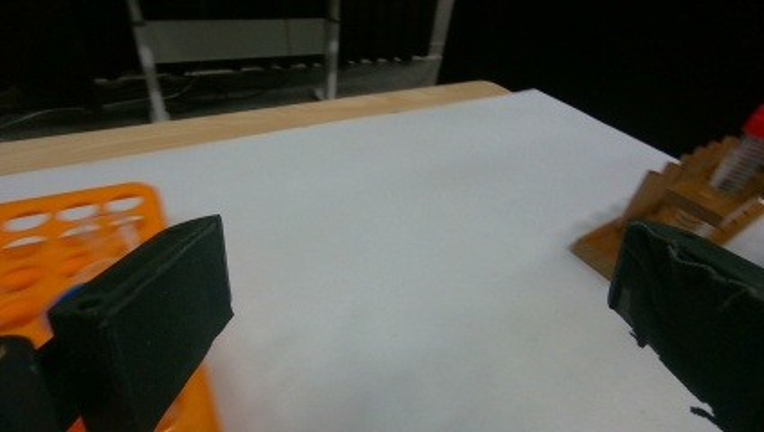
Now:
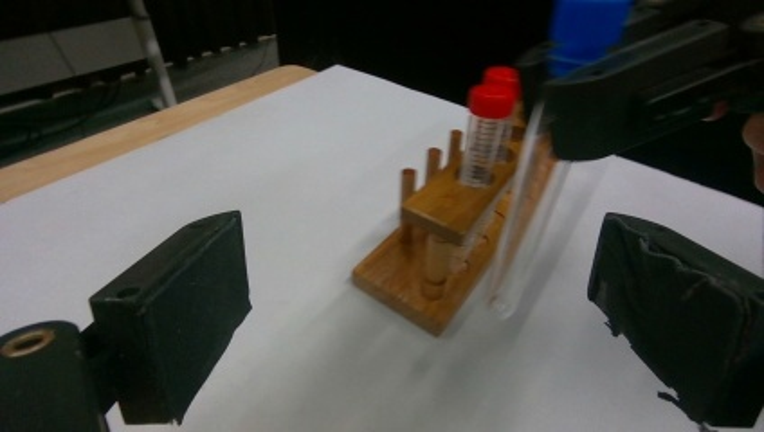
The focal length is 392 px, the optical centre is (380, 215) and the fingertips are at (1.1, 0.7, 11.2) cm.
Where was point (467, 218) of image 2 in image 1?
[726, 209]
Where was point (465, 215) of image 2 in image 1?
[725, 205]
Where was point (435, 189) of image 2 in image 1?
[692, 185]
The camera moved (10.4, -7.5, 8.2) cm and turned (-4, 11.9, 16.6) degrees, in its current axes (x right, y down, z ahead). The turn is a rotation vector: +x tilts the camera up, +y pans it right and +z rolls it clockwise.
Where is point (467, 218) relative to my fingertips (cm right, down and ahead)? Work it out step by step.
Same point in image 1: (726, 209)
Lens distortion: small
With the camera's turn undone = (726, 209) rotated by (4, -11.9, -16.6) degrees = (589, 109)
Disparity in x = 589 - 467 = 122 px
Pixels from centre = 589 - 380 = 209 px
Depth = (focal length × move right - pixels from centre × move ahead) / disparity = (392 × 10.4 - 209 × 8.2) / 122 = (4076.8 - 1713.8) / 122 = 2363 / 122 = 19.4 cm
Right of the camera = (x - centre x) × depth / focal length = (467 - 380) × 19.4 / 392 = 4.3 cm
Down from the camera = (y - centre y) × depth / focal length = (218 - 215) × 19.4 / 392 = 0.1 cm
Offset = (right, down, depth) - fingertips = (4.3, 0.1, 19.4) - (1.1, 0.7, 11.2) = (3.2, -0.6, 8.2) cm
Between the fingers? no
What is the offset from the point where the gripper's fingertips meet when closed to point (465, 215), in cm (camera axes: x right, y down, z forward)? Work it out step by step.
Same point in image 1: (725, 205)
Lens distortion: small
With the camera's turn undone = (725, 205) rotated by (4, -11.9, -16.6) degrees = (587, 106)
Disparity in x = 587 - 465 = 122 px
Pixels from centre = 587 - 380 = 207 px
Depth = (focal length × move right - pixels from centre × move ahead) / disparity = (392 × 10.4 - 207 × 8.2) / 122 = (4076.8 - 1697.4) / 122 = 2379.4 / 122 = 19.5 cm
Right of the camera = (x - centre x) × depth / focal length = (465 - 380) × 19.5 / 392 = 4.2 cm
Down from the camera = (y - centre y) × depth / focal length = (215 - 215) × 19.5 / 392 = 0.0 cm
Offset = (right, down, depth) - fingertips = (4.2, 0.0, 19.5) - (1.1, 0.7, 11.2) = (3.1, -0.7, 8.3) cm
Between the fingers? no
